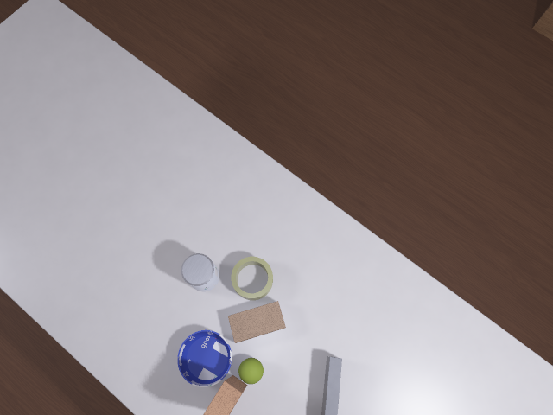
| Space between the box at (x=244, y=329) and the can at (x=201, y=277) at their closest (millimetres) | 79 |
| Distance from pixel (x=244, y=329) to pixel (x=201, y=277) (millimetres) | 157 |
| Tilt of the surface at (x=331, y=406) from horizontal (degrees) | 0 |
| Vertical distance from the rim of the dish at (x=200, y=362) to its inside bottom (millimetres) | 40 |
